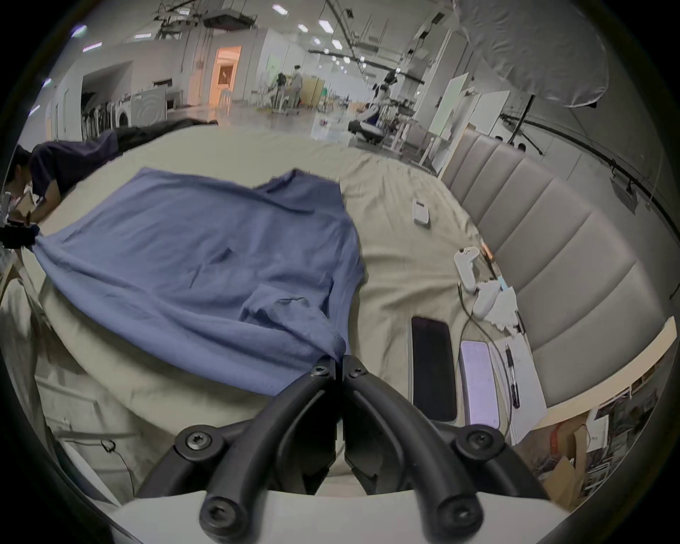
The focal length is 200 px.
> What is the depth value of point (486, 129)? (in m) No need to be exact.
1.61 m
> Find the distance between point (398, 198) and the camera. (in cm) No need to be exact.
58 cm
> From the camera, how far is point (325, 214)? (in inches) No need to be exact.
15 in
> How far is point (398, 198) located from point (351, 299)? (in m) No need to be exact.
0.43 m
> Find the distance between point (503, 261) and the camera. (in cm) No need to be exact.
47 cm
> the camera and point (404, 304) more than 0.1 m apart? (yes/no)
Yes
